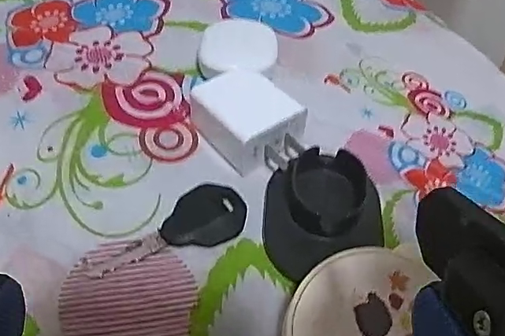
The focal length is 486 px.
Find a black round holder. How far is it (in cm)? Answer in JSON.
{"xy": [318, 214], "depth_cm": 19.8}
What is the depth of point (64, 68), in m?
0.29
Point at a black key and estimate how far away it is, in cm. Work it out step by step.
Position in the image: (204, 218)
Edge pixels: (169, 215), (247, 215)
Size in the image = 247 - 169 = 78 px
Actual size: about 3.4 cm
Distance = focal length * actual size / size in the image = 486 * 3.4 / 78 = 21.2 cm
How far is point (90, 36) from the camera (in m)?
0.31
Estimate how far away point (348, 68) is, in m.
0.29
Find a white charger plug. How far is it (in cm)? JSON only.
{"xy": [247, 121], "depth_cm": 22.1}
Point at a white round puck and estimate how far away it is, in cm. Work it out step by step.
Position in the image: (237, 56)
Edge pixels: (197, 51), (277, 44)
Size in the image = sqrt((277 - 197)^2 + (51 - 44)^2) = 80 px
Actual size: about 4.7 cm
Distance = focal length * actual size / size in the image = 486 * 4.7 / 80 = 28.6 cm
